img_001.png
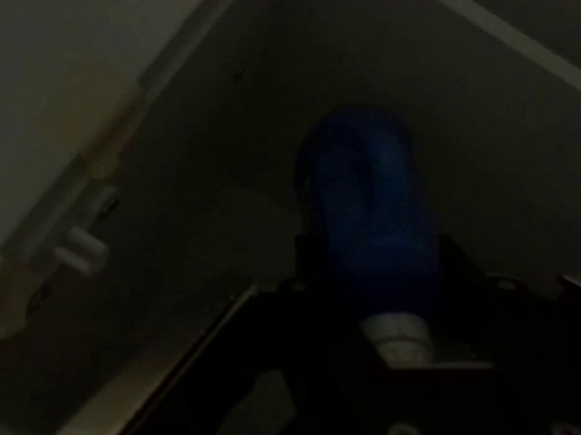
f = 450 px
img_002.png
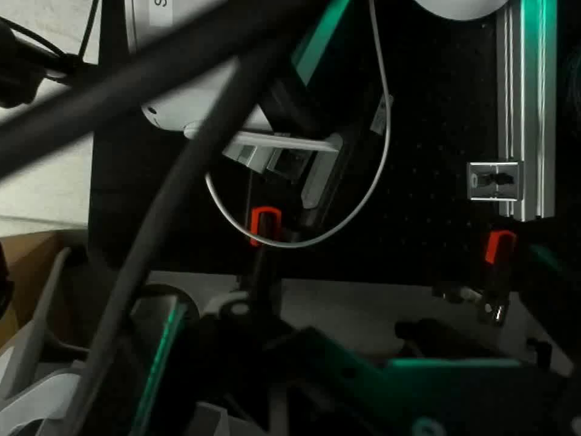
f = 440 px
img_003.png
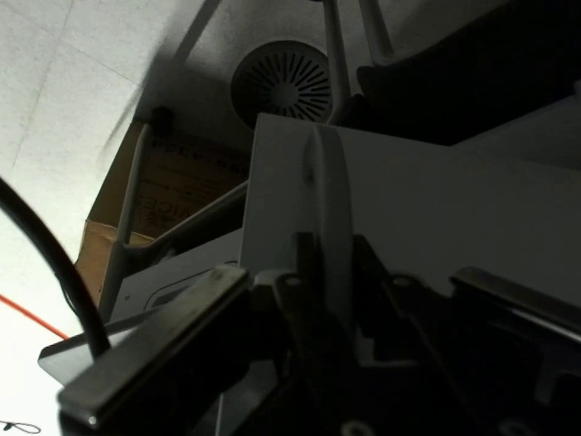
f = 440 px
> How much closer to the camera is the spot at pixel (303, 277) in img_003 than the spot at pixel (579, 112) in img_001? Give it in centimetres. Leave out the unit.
3.3
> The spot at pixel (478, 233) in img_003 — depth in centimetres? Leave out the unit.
18.7
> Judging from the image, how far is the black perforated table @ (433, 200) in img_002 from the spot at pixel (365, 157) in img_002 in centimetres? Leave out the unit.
10.4
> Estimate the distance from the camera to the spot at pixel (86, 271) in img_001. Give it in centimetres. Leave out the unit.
12.2
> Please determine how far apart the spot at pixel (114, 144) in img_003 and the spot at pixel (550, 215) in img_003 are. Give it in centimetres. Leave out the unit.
106.2
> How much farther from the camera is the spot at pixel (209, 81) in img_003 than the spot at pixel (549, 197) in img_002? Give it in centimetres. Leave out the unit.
51.7
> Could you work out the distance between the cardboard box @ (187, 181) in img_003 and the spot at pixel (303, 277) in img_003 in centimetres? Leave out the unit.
87.2
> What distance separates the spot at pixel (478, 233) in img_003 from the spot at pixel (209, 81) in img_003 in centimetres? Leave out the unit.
86.7
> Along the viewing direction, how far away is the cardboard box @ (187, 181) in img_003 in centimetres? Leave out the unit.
97.0
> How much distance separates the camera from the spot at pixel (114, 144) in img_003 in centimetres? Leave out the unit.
108.8
